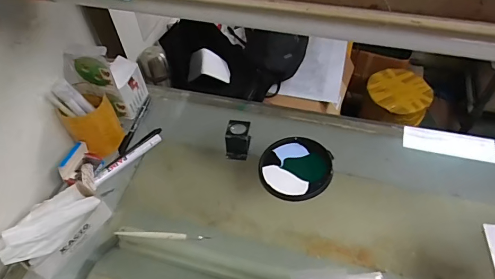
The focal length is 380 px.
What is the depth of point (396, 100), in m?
1.407
